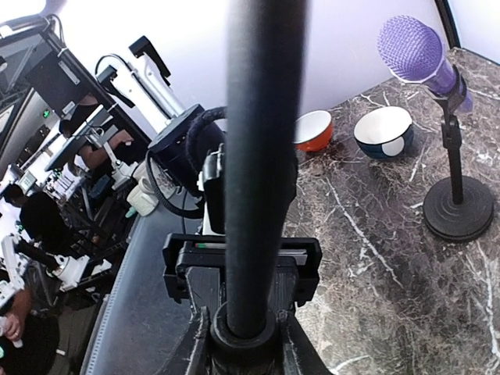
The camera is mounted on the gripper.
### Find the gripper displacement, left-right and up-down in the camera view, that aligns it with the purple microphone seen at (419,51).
You'd go 11.1 cm right and 11.0 cm up.

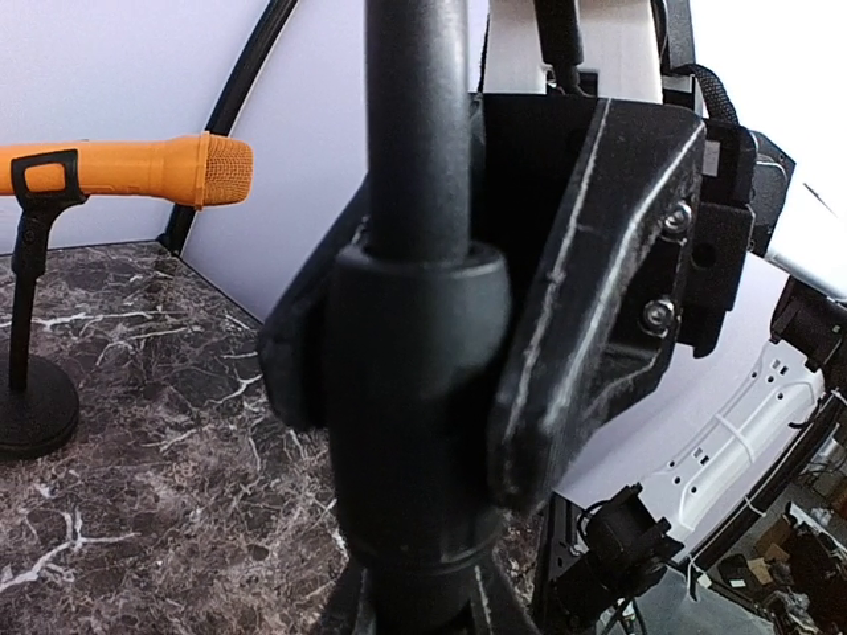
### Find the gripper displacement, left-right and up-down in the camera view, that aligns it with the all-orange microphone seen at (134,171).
You'd go 16.5 cm left and 7.6 cm up.

